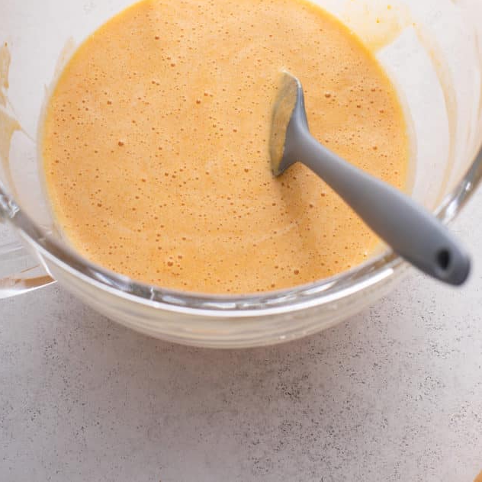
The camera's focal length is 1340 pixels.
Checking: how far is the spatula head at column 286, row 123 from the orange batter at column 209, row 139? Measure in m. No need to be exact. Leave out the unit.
0.04
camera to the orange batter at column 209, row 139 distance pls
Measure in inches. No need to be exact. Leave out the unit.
29
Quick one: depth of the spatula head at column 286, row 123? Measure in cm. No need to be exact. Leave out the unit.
72
